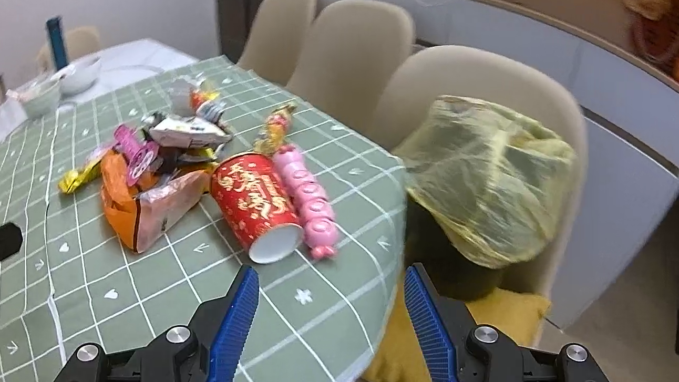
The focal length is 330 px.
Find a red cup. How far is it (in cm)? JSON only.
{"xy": [249, 194], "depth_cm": 26.5}
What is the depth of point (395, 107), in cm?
53.9
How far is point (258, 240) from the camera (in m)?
0.25
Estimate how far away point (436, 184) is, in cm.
37.5
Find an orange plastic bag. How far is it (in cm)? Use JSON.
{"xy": [141, 210], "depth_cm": 26.4}
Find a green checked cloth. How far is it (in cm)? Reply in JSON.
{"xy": [74, 287], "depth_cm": 23.3}
